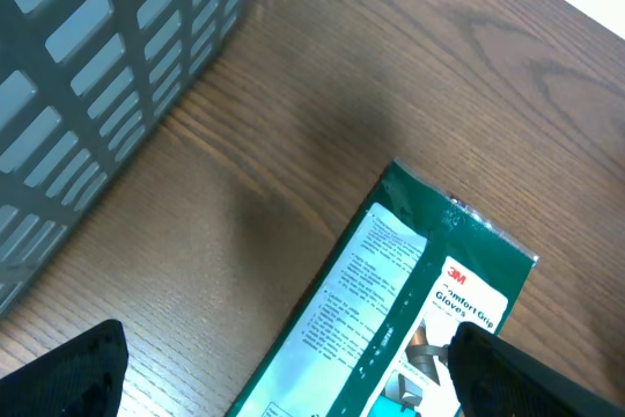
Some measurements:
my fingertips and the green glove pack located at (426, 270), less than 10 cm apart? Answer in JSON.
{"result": false}
